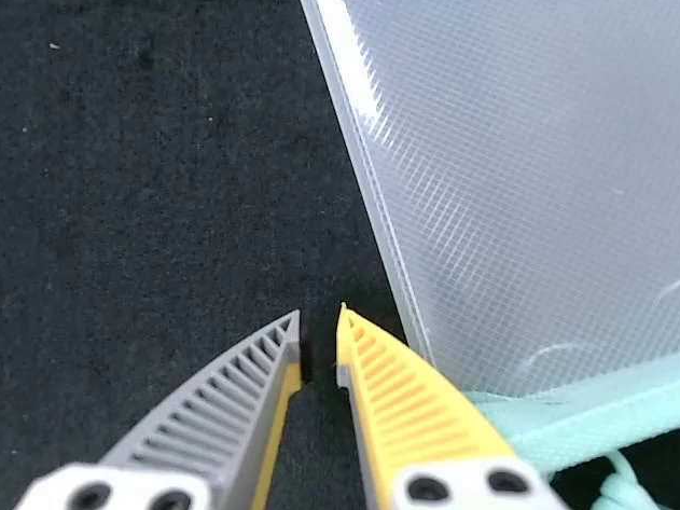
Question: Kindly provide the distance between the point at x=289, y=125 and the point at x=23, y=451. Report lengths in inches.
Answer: 5.4

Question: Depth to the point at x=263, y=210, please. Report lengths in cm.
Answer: 15.9

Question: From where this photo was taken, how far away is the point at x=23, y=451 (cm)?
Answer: 15.8

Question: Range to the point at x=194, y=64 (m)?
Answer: 0.165

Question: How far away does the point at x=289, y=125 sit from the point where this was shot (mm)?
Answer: 161

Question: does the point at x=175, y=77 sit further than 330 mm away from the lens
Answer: Nope.

